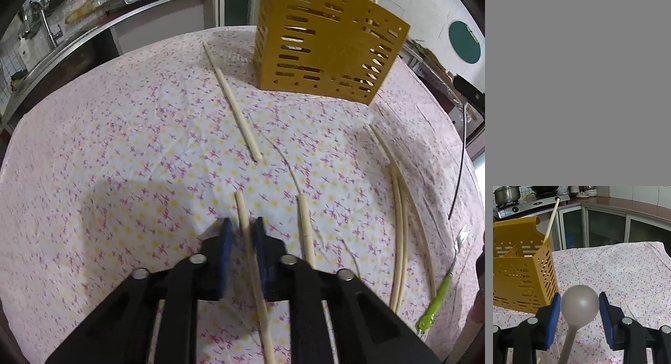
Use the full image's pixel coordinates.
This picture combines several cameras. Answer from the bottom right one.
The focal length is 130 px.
> Depth of the wok located at column 546, row 187 from the viewer? (in cm) Use a full sentence.
The camera sees the wok located at column 546, row 187 at a depth of 105.3 cm.
> Depth comparison between the pale spoon located at column 580, row 305 and the pot located at column 507, row 194: which is farther? Use a full sentence.
Between the pale spoon located at column 580, row 305 and the pot located at column 507, row 194, the object deeper in the scene is the pot.
> Pixel column 547, row 255 closer than pixel column 647, row 235? Yes or no?
Yes.
> What's the range from the camera to pixel column 633, row 201? (in cm) Use a full sentence.
Looking through the camera, pixel column 633, row 201 is about 125.9 cm away.
> Along the optical axis, what's the offset from pixel column 521, row 298 to pixel column 592, row 200? (in cm) Use a full sentence.
Along the viewing axis, pixel column 592, row 200 lies beyond pixel column 521, row 298 by 103.2 cm.
> What's the spatial distance between the pot located at column 507, row 194 and the pale spoon located at column 580, row 305? (in cm) Use a full sentence.
The distance from the pot located at column 507, row 194 to the pale spoon located at column 580, row 305 is 117.1 cm.
> Check whether the distance from the camera to pixel column 531, row 247 exceeds 30 cm. Yes or no?
No.
